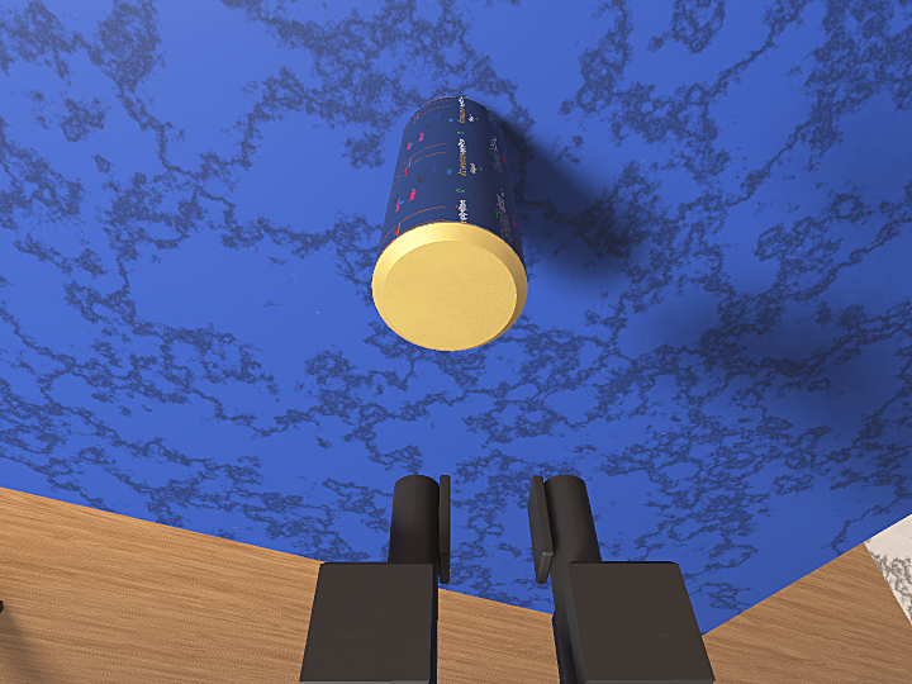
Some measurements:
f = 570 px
Measure the sideways offset of the can from the jaws. In cm, please. Answer in a sentence.
I'd say 0.8 cm to the left.
How much more forward travel do the fingers need to be level with the can? In cm, please. Tell me briefly.
Something like 8.1 cm.
How far do the arm's fingertips sit from the spot at pixel (565, 191)? In cm, please. Tell me briefly.
22.0 cm from the fingertips.
Distance between end-effector fingertips and the spot at pixel (544, 66)? In cm, please. Tell me briefly.
Around 21.8 cm, I'd say.
Determine the left-right offset of the spot at pixel (58, 41) from the fingertips. In cm, please. Tell me briefly.
From here, 18.9 cm to the left.
